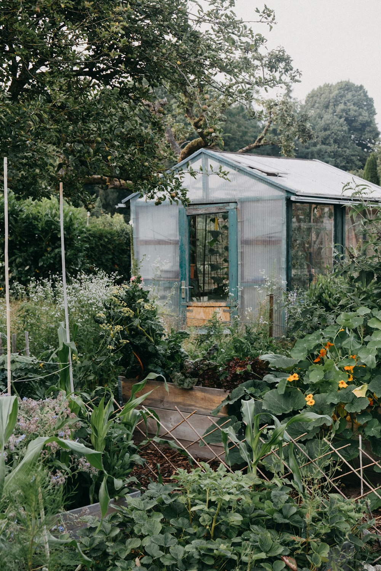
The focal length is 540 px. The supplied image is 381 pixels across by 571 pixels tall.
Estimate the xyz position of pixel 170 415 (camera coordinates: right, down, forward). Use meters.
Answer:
(-0.14, 0.91, 3.78)

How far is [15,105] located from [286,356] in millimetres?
2824

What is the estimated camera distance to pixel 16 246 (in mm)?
9602

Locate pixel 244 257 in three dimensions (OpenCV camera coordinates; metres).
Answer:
(0.88, -0.46, 8.88)

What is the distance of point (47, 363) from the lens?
357cm

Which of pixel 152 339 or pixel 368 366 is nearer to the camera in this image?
pixel 368 366

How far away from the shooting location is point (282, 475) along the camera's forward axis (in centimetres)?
244

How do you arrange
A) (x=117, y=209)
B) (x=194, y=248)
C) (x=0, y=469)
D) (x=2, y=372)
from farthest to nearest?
1. (x=117, y=209)
2. (x=194, y=248)
3. (x=2, y=372)
4. (x=0, y=469)

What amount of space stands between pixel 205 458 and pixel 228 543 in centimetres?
152

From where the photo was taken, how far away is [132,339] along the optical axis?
4035 mm

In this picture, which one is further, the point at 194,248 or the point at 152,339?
the point at 194,248

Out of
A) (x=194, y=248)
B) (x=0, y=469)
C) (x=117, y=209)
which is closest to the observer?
(x=0, y=469)

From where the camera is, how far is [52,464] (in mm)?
2406

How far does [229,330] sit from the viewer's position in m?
5.34

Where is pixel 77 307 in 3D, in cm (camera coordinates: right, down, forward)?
(-113, 22, 539)

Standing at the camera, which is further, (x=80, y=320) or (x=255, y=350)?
(x=80, y=320)

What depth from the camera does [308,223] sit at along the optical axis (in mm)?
8828

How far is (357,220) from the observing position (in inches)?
384

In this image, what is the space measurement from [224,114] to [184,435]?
23.9 metres

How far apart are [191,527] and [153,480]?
1.12 m

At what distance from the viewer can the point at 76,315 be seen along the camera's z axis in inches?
207

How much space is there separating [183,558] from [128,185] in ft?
13.2

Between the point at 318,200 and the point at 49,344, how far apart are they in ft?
17.9
